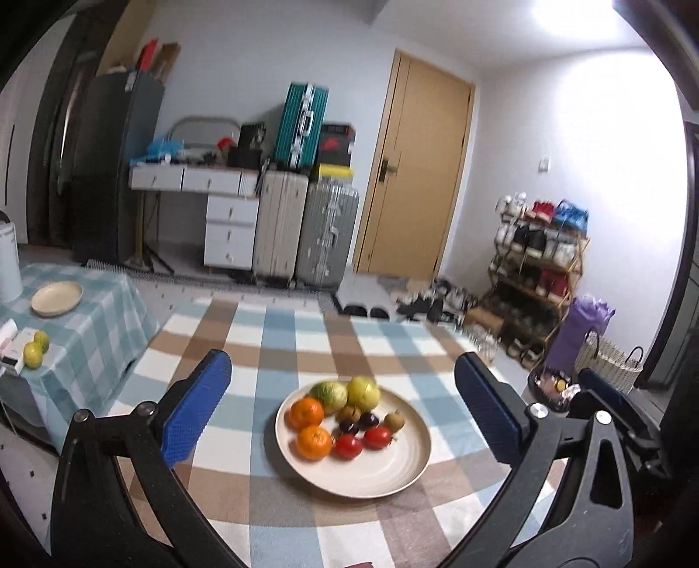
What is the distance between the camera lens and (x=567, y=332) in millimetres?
1148

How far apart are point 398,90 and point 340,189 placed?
56.14 inches

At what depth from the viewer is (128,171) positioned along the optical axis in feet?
5.022

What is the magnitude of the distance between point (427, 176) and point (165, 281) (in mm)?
2660

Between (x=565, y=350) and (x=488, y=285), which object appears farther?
(x=488, y=285)

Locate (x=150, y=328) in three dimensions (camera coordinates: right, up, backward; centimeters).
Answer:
(-84.7, -24.3, -94.9)

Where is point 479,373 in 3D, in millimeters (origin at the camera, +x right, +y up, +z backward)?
(50, -36, -83)

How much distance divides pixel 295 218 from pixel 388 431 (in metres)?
1.857

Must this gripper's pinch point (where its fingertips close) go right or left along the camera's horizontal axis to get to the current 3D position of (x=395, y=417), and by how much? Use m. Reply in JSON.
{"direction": "right", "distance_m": 0.079}

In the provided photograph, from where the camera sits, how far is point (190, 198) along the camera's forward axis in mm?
2186

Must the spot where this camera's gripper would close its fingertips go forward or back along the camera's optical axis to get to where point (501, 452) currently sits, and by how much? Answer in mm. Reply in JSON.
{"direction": "back", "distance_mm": 73}

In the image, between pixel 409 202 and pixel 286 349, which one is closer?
pixel 286 349

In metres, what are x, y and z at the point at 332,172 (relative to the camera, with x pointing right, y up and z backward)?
(-0.080, 0.833, -2.107)

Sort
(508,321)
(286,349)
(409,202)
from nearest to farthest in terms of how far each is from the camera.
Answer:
1. (286,349)
2. (508,321)
3. (409,202)

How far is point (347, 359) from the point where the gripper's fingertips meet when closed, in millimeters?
423

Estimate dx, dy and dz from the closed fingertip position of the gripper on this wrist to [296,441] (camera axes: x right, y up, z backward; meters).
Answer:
(-0.057, -0.176, -0.157)

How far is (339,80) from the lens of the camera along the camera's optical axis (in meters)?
2.137

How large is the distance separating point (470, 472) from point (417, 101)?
3.027 metres

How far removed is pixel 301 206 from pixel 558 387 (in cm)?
195.5

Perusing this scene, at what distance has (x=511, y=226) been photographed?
1.823m

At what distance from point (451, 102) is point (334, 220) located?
205.5 cm

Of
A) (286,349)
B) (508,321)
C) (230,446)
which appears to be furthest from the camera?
(508,321)

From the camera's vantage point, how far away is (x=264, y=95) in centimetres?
203.9

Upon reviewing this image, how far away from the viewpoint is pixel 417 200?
8.815 ft

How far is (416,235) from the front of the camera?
110.54 inches

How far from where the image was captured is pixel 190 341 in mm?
456
